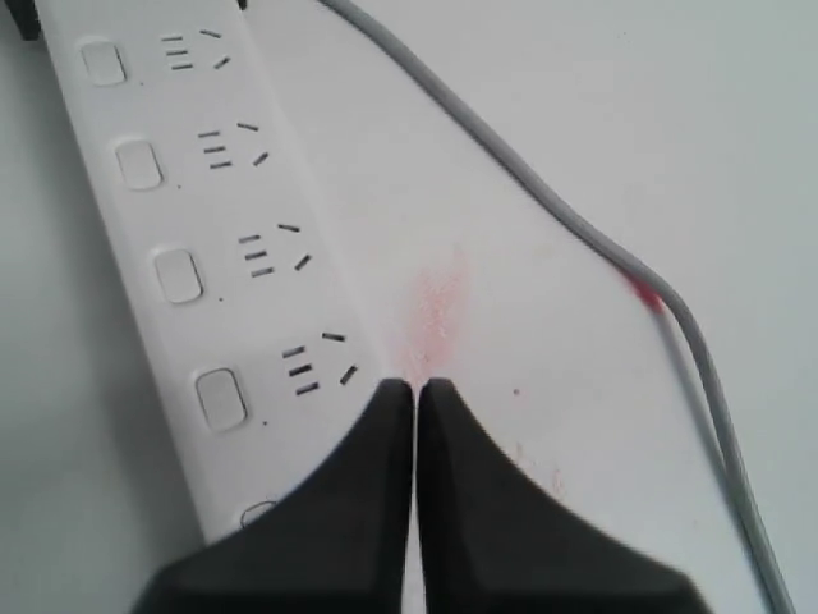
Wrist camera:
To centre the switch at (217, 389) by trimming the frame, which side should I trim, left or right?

right

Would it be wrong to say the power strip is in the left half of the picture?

no

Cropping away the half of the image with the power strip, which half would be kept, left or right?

right

